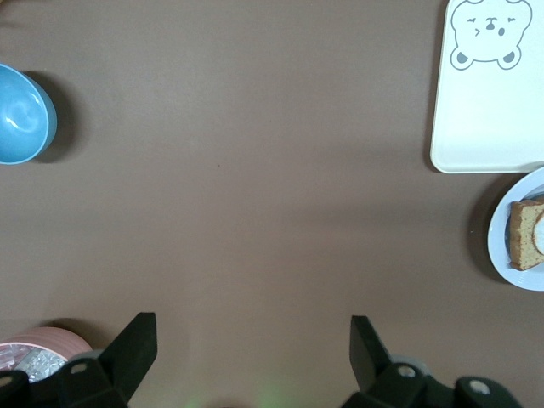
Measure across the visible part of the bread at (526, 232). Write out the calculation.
True size ≈ 11.2 cm
Opposite edges: (526, 200), (526, 269)
Apparent size = 269 - 200 = 69 px
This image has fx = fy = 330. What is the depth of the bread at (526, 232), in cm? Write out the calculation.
Depth = focal length × true size / apparent size = 330 × 11.2 / 69 = 53.6 cm
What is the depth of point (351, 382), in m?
0.623
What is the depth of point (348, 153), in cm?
51.4
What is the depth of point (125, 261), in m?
0.555
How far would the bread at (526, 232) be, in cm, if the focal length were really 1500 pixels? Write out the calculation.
Depth = focal length × true size / apparent size = 1500 × 11.2 / 69 = 243.5 cm
